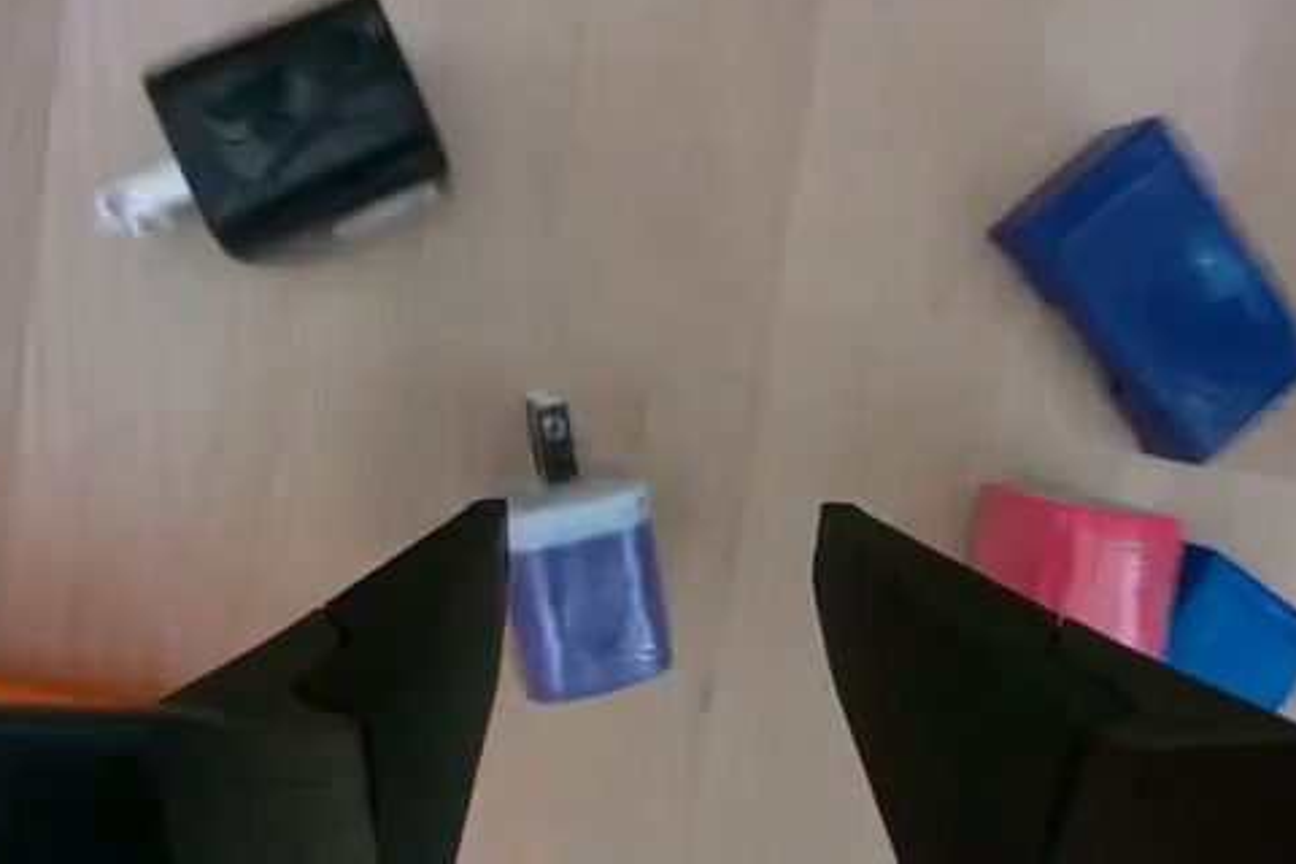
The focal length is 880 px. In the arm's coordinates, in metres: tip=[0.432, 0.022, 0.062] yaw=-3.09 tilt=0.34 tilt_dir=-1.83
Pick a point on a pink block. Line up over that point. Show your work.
Pink block: at (1070, 576)
Going straight down, the gripper lands at: (615, 496)
Offset right in the picture ≈ 0.086 m
Offset up in the picture ≈ -0.017 m
Picture right, in the arm's axes = (cos(yaw), sin(yaw)) = (cos(-3.09), sin(-3.09)) = (-0.999, -0.052)
Picture up, in the arm's axes = (-sin(yaw), cos(yaw)) = (0.052, -0.999)
Move = offset right × picture right + offset up × picture up = 0.086 × (-0.999, -0.052) + (-0.017) × (0.052, -0.999) = (-0.087, 0.013) m
Goal = tip + move = (0.432, 0.022) + (-0.087, 0.013) = (0.345, 0.035) m
Length of the move = √((-0.087)² + 0.013²) = 0.088 m
Lined up already (within 0.02 m)? 0.088 ≥ 0.02, so no
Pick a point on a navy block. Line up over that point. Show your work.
Navy block: at (1167, 284)
Going straight down, the gripper lands at: (615, 496)
Offset right in the picture ≈ 0.111 m
Offset up in the picture ≈ 0.037 m
Picture right, in the arm's axes = (cos(yaw), sin(yaw)) = (cos(-3.09), sin(-3.09)) = (-0.999, -0.052)
Picture up, in the arm's axes = (-sin(yaw), cos(yaw)) = (0.052, -0.999)
Move = offset right × picture right + offset up × picture up = 0.111 × (-0.999, -0.052) + 0.037 × (0.052, -0.999) = (-0.109, -0.043) m
Goal = tip + move = (0.432, 0.022) + (-0.109, -0.043) = (0.323, -0.021) m
Length of the move = √((-0.109)² + (-0.043)²) = 0.117 m
Lined up already (within 0.02 m)? 0.117 ≥ 0.02, so no
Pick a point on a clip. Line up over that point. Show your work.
Clip: at (554, 441)
Going straight down, the gripper lands at: (615, 496)
Offset right in the picture ≈ -0.009 m
Offset up in the picture ≈ 0.007 m
Picture right, in the arm's axes = (cos(yaw), sin(yaw)) = (cos(-3.09), sin(-3.09)) = (-0.999, -0.052)
Picture up, in the arm's axes = (-sin(yaw), cos(yaw)) = (0.052, -0.999)
Move = offset right × picture right + offset up × picture up = -0.009 × (-0.999, -0.052) + 0.007 × (0.052, -0.999) = (0.009, -0.007) m
Goal = tip + move = (0.432, 0.022) + (0.009, -0.007) = (0.441, 0.015) m
Length of the move = √(0.009² + (-0.007)²) = 0.011 m
Lined up already (within 0.02 m)? 0.011 < 0.02, so yes
